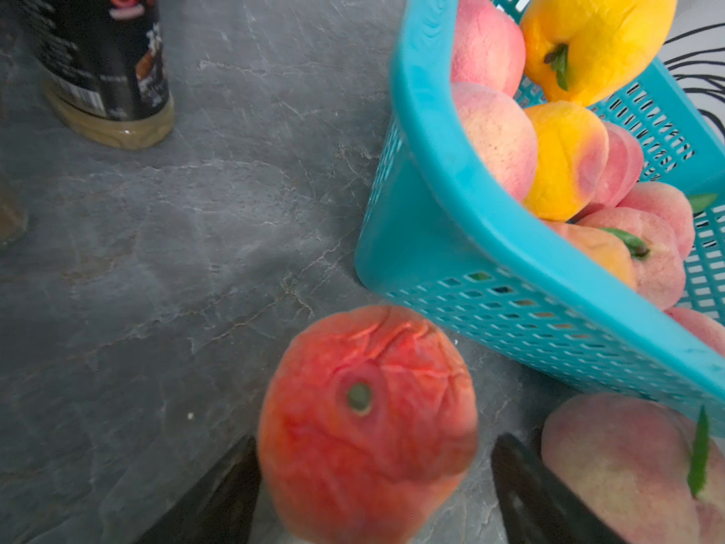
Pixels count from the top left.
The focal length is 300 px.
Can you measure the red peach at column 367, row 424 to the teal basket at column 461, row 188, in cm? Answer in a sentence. Going straight from the red peach at column 367, row 424 to the teal basket at column 461, row 188 covers 5.5 cm.
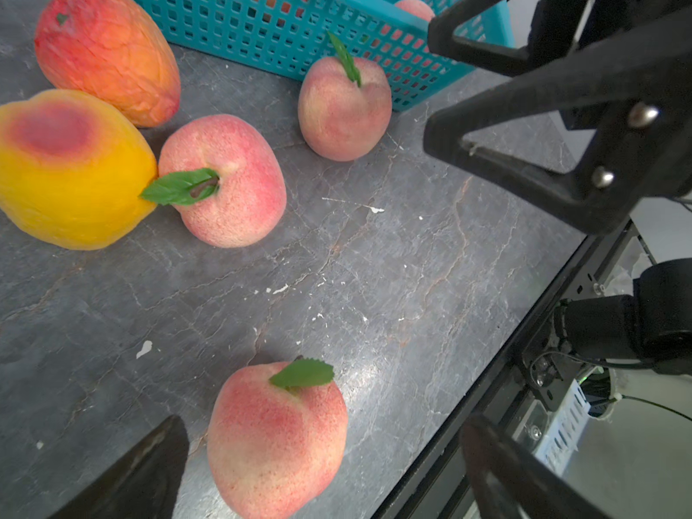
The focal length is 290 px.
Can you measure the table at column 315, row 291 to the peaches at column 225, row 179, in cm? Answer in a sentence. Going straight from the table at column 315, row 291 to the peaches at column 225, row 179 covers 11.4 cm.
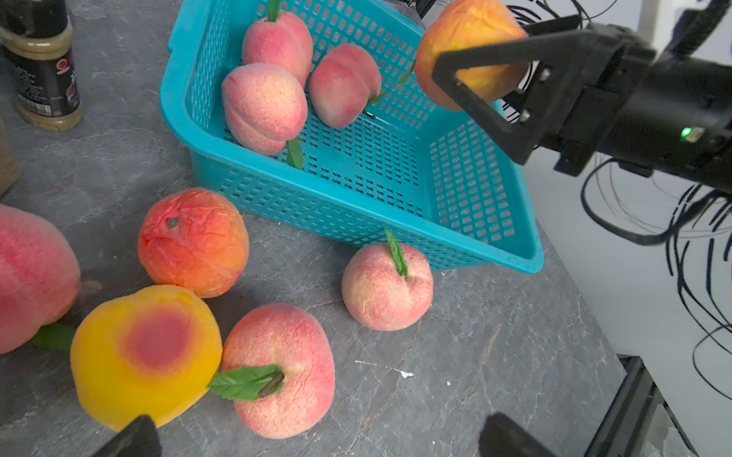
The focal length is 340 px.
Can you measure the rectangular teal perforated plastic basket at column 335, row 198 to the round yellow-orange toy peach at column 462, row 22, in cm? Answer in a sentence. Going straight from the rectangular teal perforated plastic basket at column 335, row 198 to the round yellow-orange toy peach at column 462, row 22 covers 12.8 cm.
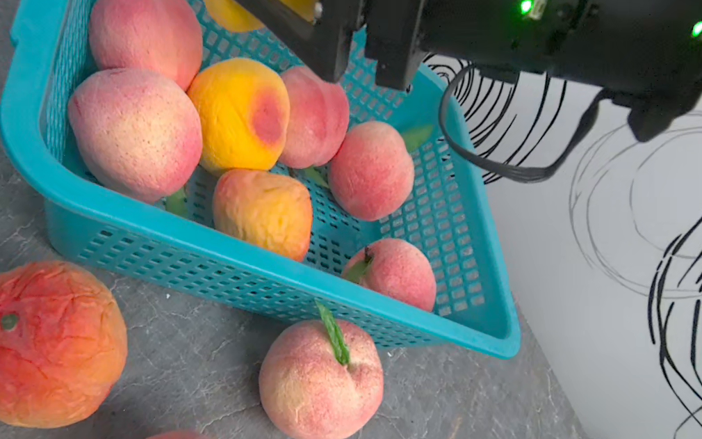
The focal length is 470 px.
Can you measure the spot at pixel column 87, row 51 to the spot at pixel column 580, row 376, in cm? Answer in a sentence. Going straight from the spot at pixel column 87, row 51 to the spot at pixel column 580, row 376 covers 68.5 cm.
